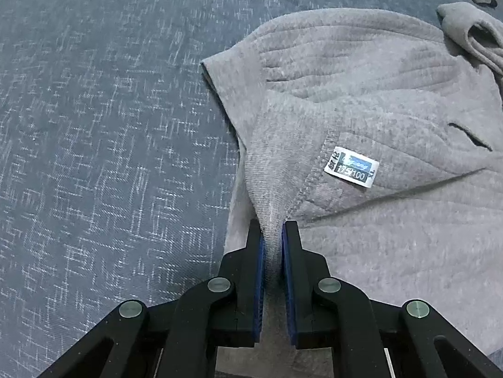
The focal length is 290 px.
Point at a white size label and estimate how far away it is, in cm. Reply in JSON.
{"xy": [352, 169], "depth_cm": 15.5}
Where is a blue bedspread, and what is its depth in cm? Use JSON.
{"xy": [83, 90], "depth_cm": 21.5}
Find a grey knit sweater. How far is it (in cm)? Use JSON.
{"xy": [387, 112], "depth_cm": 17.4}
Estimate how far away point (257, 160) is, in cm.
15.1
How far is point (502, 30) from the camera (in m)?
0.289
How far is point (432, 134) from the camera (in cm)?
17.3
